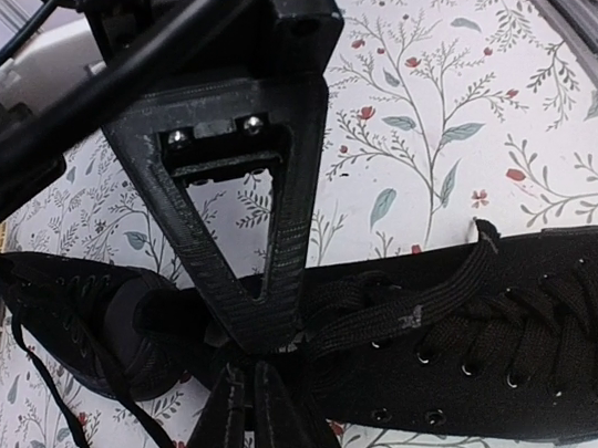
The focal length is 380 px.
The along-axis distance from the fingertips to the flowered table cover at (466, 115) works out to 5in.
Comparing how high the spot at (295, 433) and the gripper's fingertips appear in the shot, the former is lower.
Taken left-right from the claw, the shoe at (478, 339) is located 3in to the right.
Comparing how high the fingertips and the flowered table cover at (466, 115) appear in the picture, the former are lower.
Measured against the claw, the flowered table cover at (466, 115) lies right.
